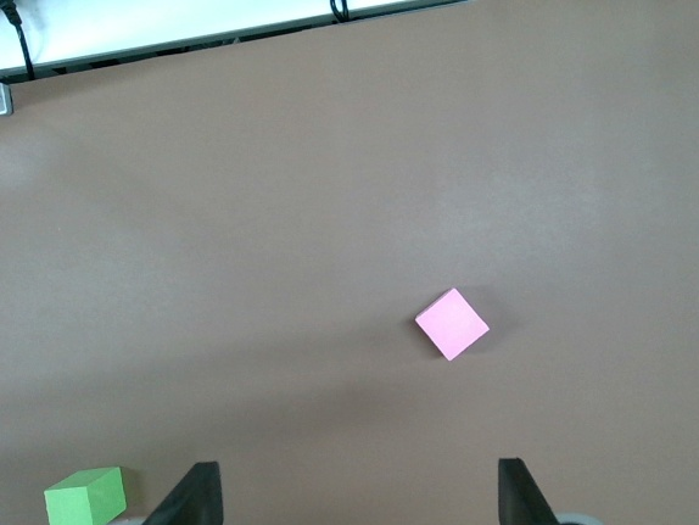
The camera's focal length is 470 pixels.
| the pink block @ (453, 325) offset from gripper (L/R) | right by 3.3 inches |
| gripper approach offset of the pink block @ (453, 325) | 14.9 inches |
